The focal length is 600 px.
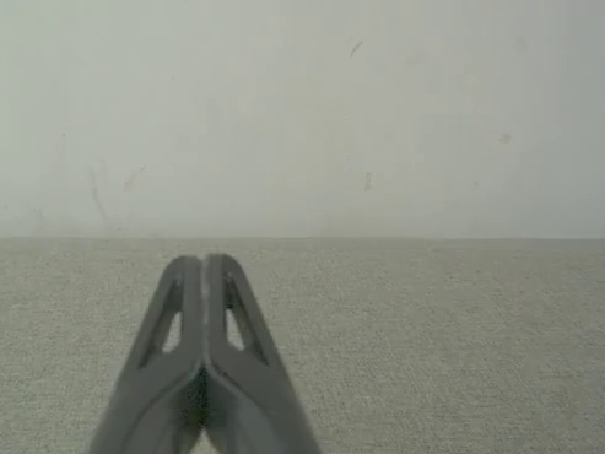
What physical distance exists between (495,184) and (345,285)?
0.288 metres

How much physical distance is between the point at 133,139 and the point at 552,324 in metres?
0.380

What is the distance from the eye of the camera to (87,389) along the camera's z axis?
285mm

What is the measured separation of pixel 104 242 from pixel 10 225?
19.8 centimetres

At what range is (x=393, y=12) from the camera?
53.0cm

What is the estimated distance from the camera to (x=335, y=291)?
388mm

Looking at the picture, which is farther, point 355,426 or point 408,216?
point 408,216

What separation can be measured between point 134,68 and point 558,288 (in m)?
0.379

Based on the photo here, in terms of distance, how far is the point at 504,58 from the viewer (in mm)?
562

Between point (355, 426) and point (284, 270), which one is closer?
point (355, 426)

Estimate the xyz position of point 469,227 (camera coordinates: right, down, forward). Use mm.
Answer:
(169, 1, 643)

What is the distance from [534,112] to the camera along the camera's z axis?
59.1 centimetres

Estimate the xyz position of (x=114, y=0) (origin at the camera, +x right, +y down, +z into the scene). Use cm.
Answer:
(-15.8, -19.1, 49.3)

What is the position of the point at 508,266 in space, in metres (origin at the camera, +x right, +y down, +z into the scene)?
(0.143, 0.028, 0.441)

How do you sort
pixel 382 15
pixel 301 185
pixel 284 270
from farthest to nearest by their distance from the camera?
pixel 301 185 → pixel 382 15 → pixel 284 270

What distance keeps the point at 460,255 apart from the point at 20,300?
305mm

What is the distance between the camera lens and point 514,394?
31.0 cm

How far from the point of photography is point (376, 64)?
55.0 centimetres

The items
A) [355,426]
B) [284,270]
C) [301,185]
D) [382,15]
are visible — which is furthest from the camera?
[301,185]

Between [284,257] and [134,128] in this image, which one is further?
[134,128]

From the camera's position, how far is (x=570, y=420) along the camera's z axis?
0.296 meters

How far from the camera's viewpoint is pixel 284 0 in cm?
51.2

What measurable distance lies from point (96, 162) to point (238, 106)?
0.480 ft
